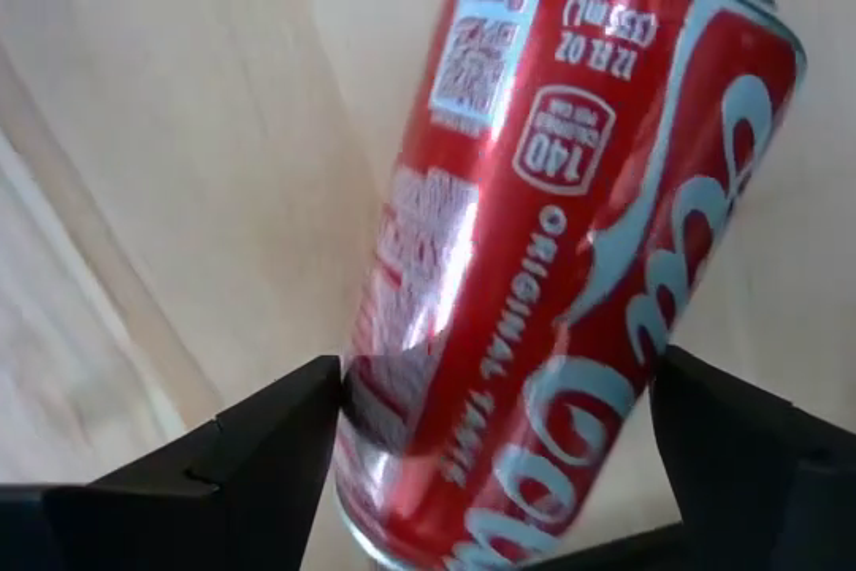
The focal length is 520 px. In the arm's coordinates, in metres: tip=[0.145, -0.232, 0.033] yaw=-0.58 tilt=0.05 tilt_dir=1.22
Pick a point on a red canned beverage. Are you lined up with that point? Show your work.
Red canned beverage: pixel (555, 286)
Spot straight below the gripper: (478, 379)
Gap right in the image: about 0.009 m
Gap up in the image: about 0.028 m
Image right, in the arm's axes = (cos(yaw), sin(yaw)) = (cos(-0.58), sin(-0.58)) = (0.836, -0.548)
Image up, in the arm's axes = (-sin(yaw), cos(yaw)) = (0.548, 0.836)
Move = gap right * image right + gap up * image up = 0.009 * (0.836, -0.548) + 0.028 * (0.548, 0.836) = (0.023, 0.018) m
Target = tip + move = (0.145, -0.232) + (0.023, 0.018) = (0.168, -0.214) m
Distance to move = sqrt(0.023^2 + 0.018^2) = 0.029 m
Lined up (within 0.02 m)? 0.029 >= 0.02, so no
